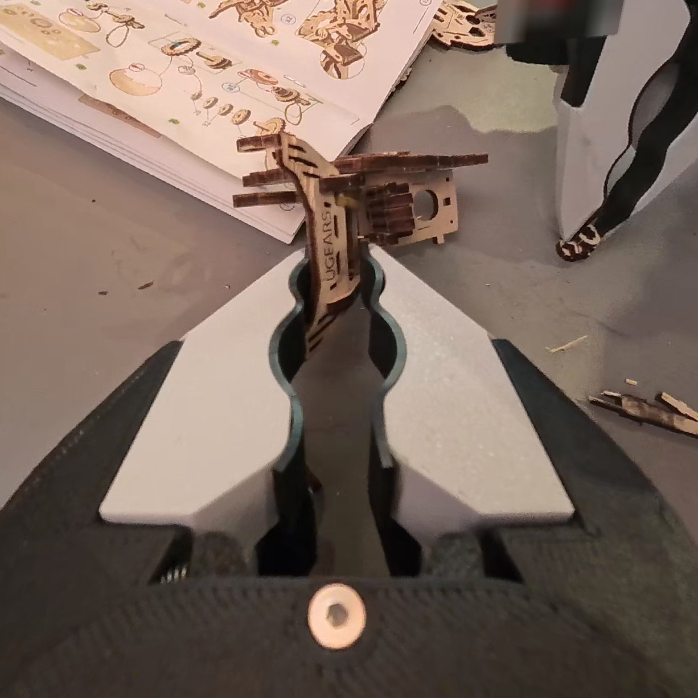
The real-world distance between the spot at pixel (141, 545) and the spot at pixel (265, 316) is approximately 0.05 meters.
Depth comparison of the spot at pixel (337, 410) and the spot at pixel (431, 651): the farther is the spot at pixel (337, 410).
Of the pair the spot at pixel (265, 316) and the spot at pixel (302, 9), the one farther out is the spot at pixel (302, 9).
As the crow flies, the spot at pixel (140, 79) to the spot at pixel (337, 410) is 0.16 meters.
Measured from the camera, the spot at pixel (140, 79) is 0.18 meters away.
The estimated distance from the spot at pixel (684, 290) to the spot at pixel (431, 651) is 0.24 meters.
